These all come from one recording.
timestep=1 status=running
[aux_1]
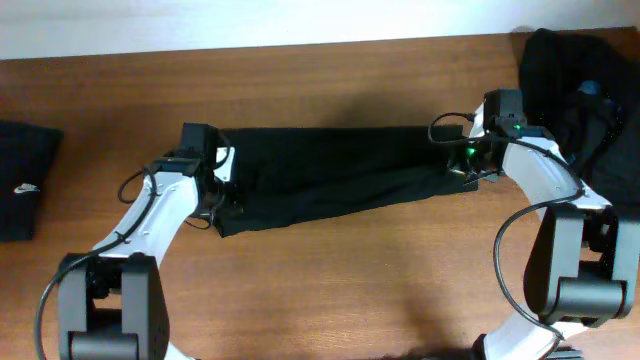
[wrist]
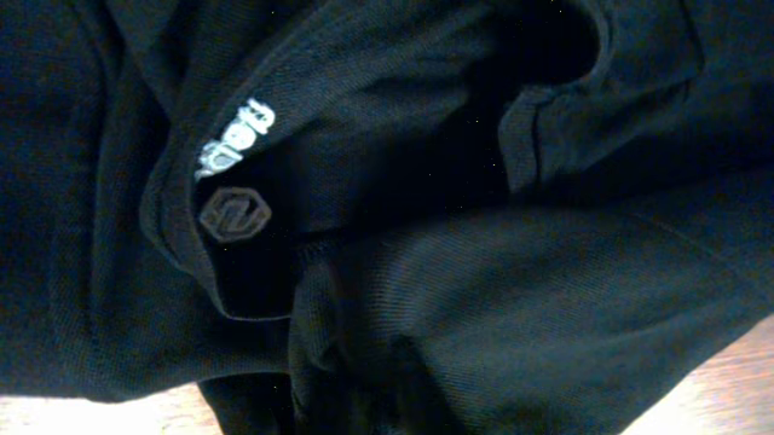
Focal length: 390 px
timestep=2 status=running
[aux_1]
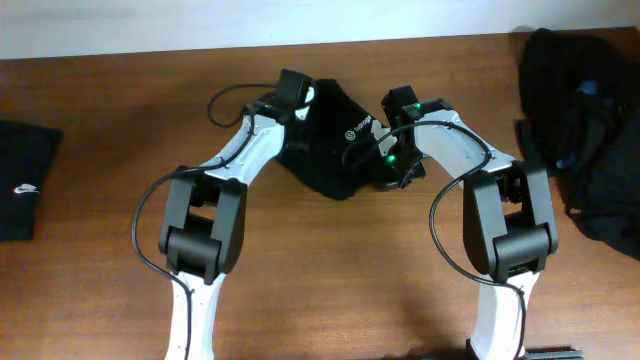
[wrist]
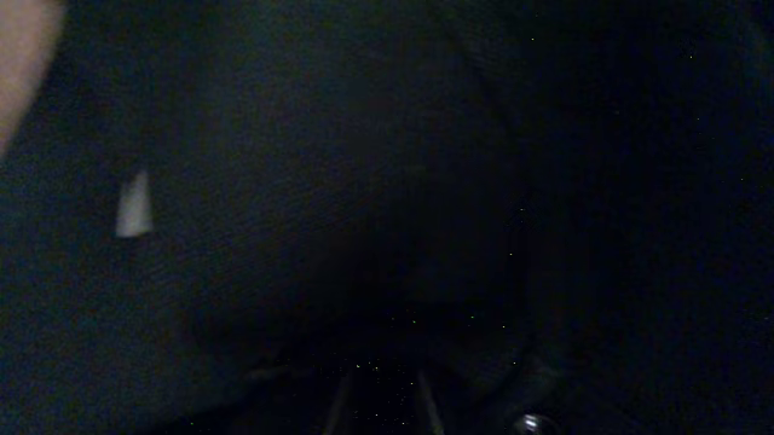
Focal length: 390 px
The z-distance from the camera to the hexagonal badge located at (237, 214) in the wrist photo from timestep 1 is 4 inches.
